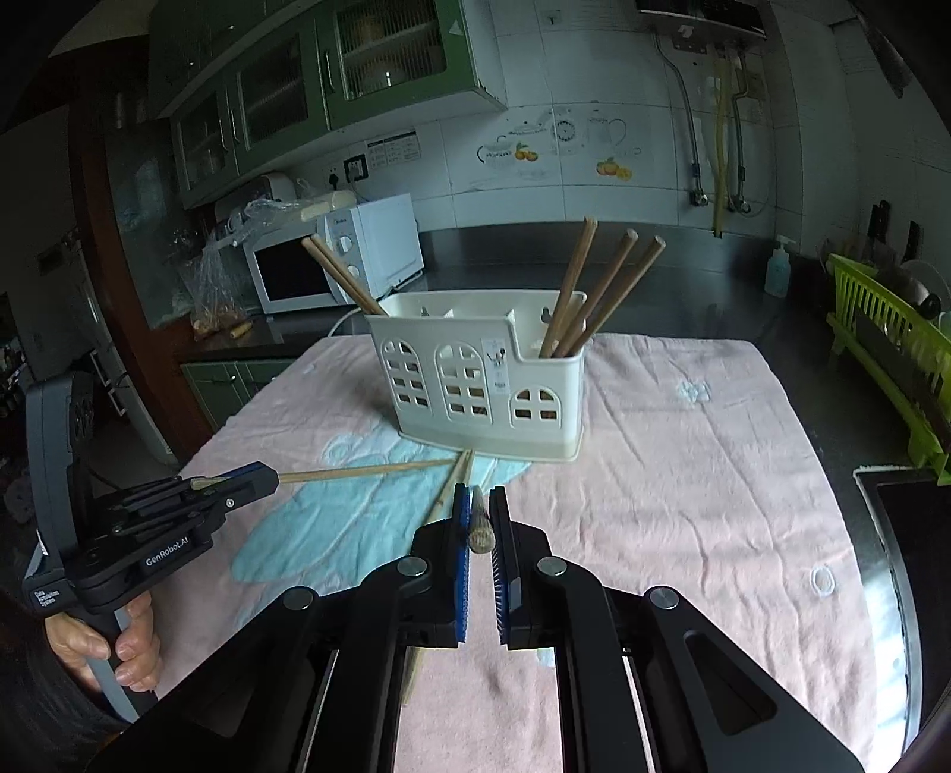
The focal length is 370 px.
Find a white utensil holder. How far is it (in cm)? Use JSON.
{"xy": [467, 377], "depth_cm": 31.0}
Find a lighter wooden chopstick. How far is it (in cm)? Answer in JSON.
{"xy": [576, 331], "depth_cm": 24.8}
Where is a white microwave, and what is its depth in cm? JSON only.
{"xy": [374, 239], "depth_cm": 80.2}
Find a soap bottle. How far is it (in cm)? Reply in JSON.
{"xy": [774, 267], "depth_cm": 63.8}
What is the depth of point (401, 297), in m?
0.36
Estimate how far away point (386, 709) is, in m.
0.04
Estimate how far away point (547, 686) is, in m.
0.17
